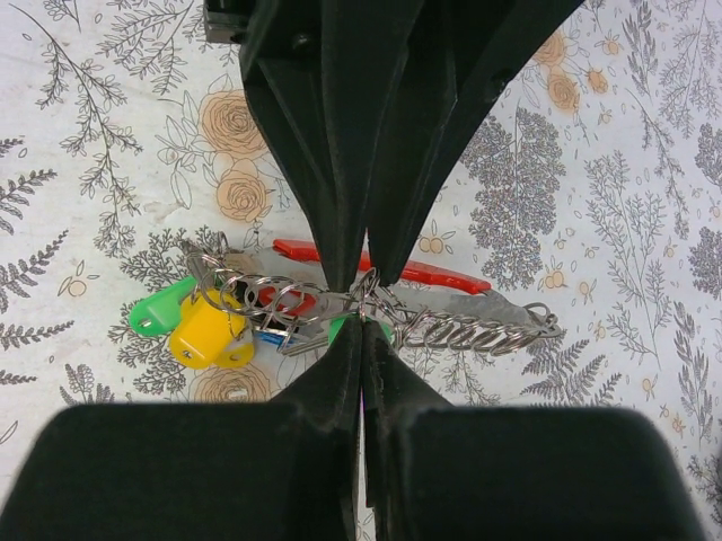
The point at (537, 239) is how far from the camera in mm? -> 299
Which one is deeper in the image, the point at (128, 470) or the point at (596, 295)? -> point at (596, 295)
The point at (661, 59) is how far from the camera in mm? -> 366
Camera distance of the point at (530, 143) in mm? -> 306
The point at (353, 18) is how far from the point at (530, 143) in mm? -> 254
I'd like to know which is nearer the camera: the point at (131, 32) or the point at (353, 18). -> point at (353, 18)
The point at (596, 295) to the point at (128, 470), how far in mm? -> 333
